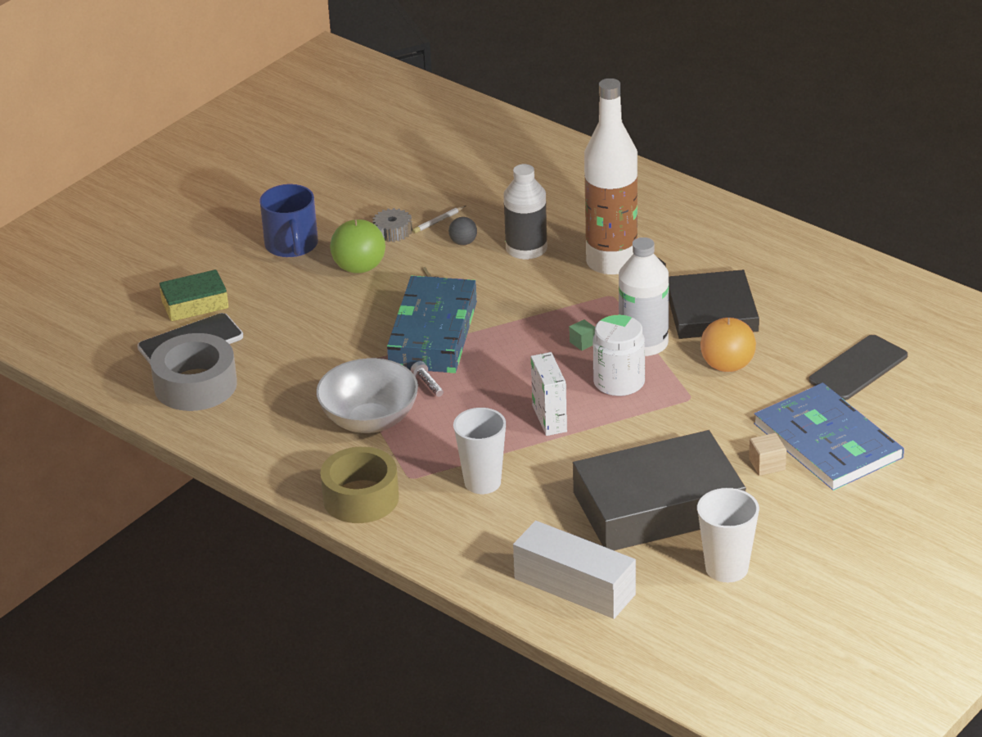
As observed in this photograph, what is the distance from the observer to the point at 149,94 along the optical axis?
4.166m

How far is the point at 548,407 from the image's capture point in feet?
11.576

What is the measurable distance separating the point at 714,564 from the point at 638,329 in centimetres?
42.2

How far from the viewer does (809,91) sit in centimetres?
557.5

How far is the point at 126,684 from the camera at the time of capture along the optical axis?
4215 millimetres

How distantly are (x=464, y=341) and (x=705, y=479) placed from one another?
49.6 centimetres

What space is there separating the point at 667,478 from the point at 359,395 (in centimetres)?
48.5

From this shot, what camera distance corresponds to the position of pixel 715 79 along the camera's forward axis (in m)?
5.630

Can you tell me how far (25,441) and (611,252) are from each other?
1053mm

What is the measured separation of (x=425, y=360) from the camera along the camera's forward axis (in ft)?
12.044

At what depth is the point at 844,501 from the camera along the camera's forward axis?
11.238 feet

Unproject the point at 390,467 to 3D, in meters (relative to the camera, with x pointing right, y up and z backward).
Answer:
(-0.131, -0.130, -3.440)

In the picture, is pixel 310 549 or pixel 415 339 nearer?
pixel 415 339

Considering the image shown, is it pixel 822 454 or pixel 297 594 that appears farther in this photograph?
pixel 297 594

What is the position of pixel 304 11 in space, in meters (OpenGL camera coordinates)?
(-0.312, 0.595, -4.391)

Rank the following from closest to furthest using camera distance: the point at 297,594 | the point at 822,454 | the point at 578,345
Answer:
the point at 822,454
the point at 578,345
the point at 297,594

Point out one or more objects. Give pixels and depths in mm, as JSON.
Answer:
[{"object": "pencil", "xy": [437, 219], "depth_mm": 3973}, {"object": "cup", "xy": [727, 532], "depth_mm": 3246}]

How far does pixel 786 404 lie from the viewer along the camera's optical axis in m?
3.564
